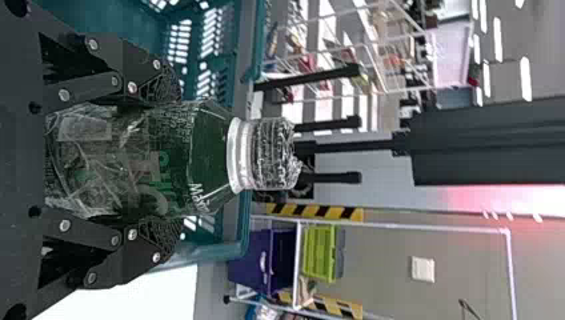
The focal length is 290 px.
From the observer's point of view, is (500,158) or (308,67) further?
(308,67)

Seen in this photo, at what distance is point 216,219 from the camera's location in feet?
1.408

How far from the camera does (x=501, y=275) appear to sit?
158.0cm

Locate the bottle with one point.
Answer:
[213,150]

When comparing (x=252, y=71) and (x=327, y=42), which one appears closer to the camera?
(x=252, y=71)

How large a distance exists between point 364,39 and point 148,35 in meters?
5.024

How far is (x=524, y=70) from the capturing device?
4.848m

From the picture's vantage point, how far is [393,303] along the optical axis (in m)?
1.803

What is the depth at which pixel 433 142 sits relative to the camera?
115.7 cm

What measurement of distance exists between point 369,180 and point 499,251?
0.828 meters

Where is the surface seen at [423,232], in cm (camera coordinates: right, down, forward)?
(85.3, 46.3, 180.4)

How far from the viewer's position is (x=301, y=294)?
1.789 m

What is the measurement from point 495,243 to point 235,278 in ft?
5.002

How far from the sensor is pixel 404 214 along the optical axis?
6.148 feet

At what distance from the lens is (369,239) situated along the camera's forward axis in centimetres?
195.4

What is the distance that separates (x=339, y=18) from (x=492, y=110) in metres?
3.442

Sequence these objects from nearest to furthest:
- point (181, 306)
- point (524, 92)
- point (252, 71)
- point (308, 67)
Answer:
1. point (252, 71)
2. point (181, 306)
3. point (308, 67)
4. point (524, 92)

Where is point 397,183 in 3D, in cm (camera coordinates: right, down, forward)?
(74.6, 16.5, 194.4)
